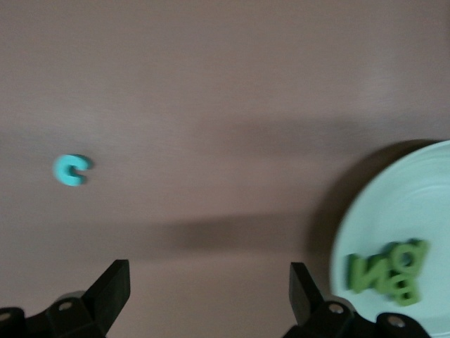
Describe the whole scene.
A plain brownish surface holds a small teal letter C on the left and a pale round plate, partly cut off, on the right. Several green letter-like pieces rest on the plate. Two dark gripper fingers reach in from the bottom edge.

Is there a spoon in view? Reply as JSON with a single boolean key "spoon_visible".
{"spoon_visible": false}

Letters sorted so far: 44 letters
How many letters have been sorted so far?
44 letters

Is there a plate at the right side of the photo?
Yes, a plate is partly in view on the right.

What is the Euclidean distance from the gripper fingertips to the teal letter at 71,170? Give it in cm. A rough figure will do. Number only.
14

